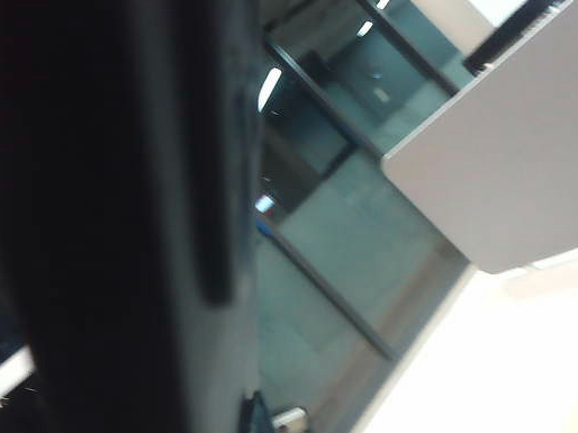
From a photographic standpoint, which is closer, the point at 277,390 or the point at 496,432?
the point at 496,432

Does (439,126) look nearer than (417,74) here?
Yes

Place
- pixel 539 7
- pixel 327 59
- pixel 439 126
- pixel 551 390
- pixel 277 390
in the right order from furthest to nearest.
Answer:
1. pixel 327 59
2. pixel 277 390
3. pixel 539 7
4. pixel 439 126
5. pixel 551 390

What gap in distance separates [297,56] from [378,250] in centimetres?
159.2

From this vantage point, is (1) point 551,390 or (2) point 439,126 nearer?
(1) point 551,390

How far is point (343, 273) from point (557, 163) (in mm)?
2808

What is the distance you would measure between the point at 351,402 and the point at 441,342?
2.490 m

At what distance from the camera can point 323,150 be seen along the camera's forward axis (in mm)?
3774

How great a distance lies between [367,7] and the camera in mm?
4102

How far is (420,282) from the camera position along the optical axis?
11.965 feet

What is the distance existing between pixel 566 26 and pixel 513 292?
0.506 meters

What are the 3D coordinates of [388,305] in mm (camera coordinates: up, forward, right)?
(-613, 3556, 685)

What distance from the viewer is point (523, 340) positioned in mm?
812

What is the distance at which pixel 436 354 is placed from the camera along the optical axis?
1.009 m

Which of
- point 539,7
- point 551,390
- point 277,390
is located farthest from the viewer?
point 277,390

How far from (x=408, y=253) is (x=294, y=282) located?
865 mm

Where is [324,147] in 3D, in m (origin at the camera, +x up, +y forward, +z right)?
(0.507, 3.781, 0.261)

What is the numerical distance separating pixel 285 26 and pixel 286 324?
2254mm

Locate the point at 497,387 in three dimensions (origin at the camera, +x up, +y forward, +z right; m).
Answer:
(-0.250, 0.764, 0.305)

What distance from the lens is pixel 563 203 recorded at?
2.723ft

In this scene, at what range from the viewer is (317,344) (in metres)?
3.416

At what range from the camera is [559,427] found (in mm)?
502

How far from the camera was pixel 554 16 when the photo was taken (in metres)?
0.641
